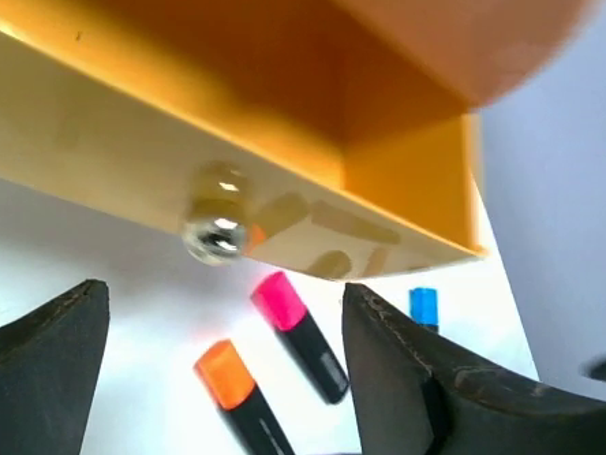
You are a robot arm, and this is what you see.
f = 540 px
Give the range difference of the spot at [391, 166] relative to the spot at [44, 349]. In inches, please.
6.8 inches more distance.
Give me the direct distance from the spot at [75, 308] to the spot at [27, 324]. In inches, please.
Best guess: 0.6 inches.
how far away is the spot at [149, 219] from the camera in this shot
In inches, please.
7.5 inches or so.
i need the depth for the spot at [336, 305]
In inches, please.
The depth is 16.5 inches.
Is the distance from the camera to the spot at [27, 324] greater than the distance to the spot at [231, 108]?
No.
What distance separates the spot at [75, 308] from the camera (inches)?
That's 4.6 inches.
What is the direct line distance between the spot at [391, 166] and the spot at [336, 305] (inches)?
About 6.9 inches, straight-line.
